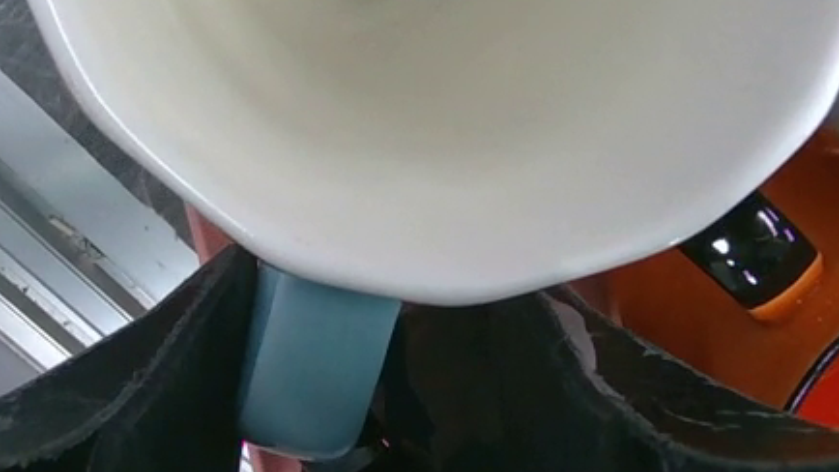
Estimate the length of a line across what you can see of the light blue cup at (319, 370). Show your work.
Actual span: about 1.9 cm
Endpoints: (247, 352), (376, 386)
Apparent span = sqrt((376 - 247)^2 + (386 - 352)^2) = 133 px
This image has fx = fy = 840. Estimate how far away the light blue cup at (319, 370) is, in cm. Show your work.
Distance = focal length * actual span / apparent span = 840 * 1.9 / 133 = 12.0 cm
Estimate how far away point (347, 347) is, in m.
0.12
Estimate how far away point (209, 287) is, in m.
0.12
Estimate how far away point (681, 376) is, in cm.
9.0
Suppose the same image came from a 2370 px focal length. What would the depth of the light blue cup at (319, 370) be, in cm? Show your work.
Distance = focal length * actual span / apparent span = 2370 * 1.9 / 133 = 33.9 cm
